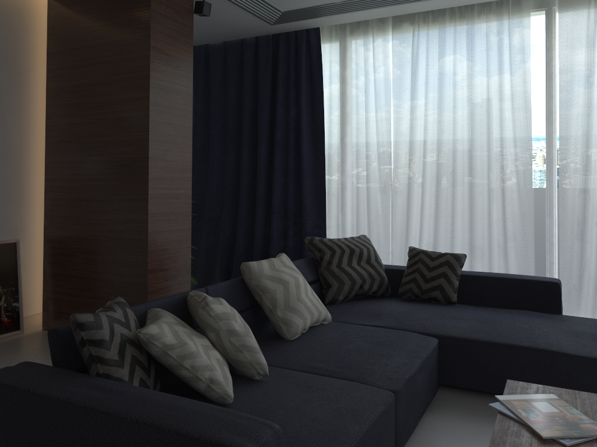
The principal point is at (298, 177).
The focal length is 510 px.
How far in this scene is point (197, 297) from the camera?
7.24 feet

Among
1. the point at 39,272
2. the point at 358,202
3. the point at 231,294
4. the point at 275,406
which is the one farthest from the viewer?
the point at 358,202

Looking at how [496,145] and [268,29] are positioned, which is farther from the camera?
[268,29]

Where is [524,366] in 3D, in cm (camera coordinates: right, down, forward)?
(113, 95, 258)

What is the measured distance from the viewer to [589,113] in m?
3.68

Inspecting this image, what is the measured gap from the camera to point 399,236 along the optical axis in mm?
4427

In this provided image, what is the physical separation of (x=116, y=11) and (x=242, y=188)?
2013 millimetres

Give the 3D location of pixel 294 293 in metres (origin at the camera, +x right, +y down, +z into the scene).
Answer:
(-0.02, 0.61, 2.71)

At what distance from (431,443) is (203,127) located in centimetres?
383

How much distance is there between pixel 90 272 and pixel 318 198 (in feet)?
6.61

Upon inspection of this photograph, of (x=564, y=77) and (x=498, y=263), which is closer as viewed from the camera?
(x=564, y=77)

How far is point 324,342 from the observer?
2.54m

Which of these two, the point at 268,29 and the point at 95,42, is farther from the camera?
the point at 268,29

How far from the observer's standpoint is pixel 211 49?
205 inches

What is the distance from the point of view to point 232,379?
2057 mm

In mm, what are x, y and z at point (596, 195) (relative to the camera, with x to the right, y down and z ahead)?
(2155, 132, 3729)

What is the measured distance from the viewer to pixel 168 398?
1401 millimetres

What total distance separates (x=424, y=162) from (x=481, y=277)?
1.17 m

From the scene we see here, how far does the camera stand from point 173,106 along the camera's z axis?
12.1 ft

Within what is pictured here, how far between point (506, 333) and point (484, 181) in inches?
64.7

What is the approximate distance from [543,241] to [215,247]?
118 inches

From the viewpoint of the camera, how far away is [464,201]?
13.8ft

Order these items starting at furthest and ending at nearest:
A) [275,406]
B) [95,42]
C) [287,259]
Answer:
1. [95,42]
2. [287,259]
3. [275,406]
